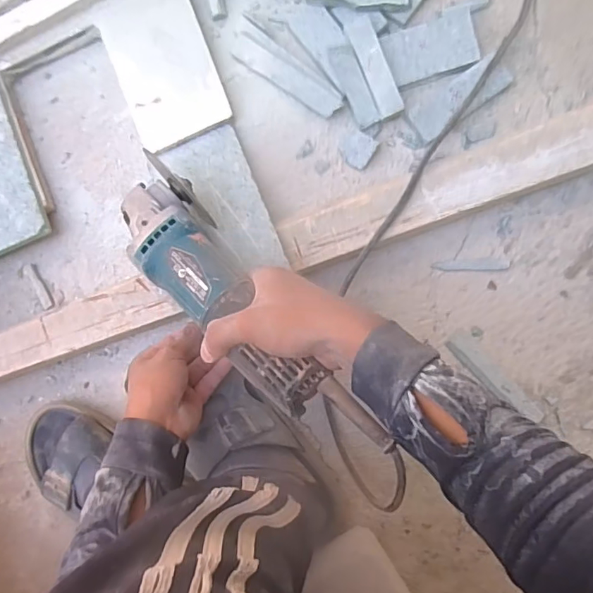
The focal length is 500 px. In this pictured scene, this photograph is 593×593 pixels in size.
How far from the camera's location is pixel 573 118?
501mm

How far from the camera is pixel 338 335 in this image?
337mm

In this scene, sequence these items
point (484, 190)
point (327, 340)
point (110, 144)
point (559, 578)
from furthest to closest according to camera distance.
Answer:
point (110, 144)
point (484, 190)
point (327, 340)
point (559, 578)

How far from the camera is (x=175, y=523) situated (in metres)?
0.267

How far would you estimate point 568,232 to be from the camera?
1.741 ft

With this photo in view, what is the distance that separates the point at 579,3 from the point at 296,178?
315 mm

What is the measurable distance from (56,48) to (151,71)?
12.0cm

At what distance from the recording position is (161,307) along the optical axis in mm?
509

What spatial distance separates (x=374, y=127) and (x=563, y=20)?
203 millimetres

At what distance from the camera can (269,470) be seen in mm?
450

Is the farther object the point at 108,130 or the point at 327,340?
the point at 108,130

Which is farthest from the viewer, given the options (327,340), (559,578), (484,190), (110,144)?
(110,144)

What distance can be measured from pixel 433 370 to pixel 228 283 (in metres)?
0.171

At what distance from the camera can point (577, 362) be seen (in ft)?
1.709

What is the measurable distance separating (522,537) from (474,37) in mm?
473

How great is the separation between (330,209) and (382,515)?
0.317m

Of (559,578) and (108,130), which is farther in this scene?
(108,130)

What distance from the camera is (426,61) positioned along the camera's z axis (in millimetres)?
539

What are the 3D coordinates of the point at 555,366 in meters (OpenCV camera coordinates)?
(0.254, 0.072, 0.522)

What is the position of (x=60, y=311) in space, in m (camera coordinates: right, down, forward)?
(-0.252, 0.017, 0.516)

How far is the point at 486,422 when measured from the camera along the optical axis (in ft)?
0.954

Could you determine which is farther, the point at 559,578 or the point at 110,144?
the point at 110,144

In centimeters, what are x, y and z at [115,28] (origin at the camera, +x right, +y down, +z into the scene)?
(-19.4, -28.0, 54.6)
